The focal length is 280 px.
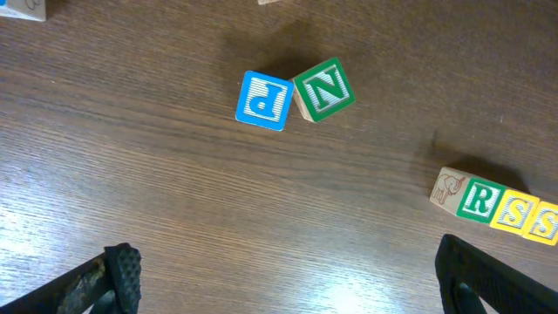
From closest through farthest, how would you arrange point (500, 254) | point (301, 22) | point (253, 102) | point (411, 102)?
point (253, 102) → point (301, 22) → point (411, 102) → point (500, 254)

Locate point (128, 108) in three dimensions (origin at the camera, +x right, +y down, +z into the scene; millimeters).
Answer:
(-102, -33, 190)

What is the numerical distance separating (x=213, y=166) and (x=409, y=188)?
15.5 centimetres

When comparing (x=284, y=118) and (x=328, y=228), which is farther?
(x=328, y=228)

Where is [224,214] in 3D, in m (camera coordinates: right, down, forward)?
(-0.041, 0.043, 0.213)

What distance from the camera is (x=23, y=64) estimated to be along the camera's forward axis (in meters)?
0.177

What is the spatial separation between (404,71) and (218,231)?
7.21 inches

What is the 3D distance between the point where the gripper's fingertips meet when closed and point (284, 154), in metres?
0.119

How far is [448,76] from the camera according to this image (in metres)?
0.211

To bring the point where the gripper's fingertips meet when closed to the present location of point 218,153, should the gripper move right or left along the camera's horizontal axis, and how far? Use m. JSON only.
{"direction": "left", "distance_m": 0.043}

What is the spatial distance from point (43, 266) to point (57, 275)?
0.011 meters

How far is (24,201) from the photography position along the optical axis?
7.67 inches

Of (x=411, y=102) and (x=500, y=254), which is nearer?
(x=411, y=102)

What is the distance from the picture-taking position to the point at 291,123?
0.672 ft

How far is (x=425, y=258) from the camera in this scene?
0.242m

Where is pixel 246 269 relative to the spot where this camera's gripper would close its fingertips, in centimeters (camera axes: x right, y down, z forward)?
(-2.6, 5.5, 13.0)

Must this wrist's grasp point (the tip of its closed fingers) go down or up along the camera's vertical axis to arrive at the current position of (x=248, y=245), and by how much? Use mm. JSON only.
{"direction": "down", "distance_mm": 35}

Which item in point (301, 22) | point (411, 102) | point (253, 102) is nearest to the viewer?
point (253, 102)

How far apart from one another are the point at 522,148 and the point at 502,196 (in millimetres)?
59

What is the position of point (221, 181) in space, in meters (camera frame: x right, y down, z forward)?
(-0.042, 0.018, 0.208)

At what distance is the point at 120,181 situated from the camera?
0.200 metres

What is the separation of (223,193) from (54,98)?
127 mm

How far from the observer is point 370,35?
0.198m

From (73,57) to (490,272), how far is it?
23.3cm

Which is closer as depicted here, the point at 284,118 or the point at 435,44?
the point at 284,118

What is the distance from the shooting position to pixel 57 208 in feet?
0.651

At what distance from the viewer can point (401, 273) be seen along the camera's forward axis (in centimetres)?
24.3
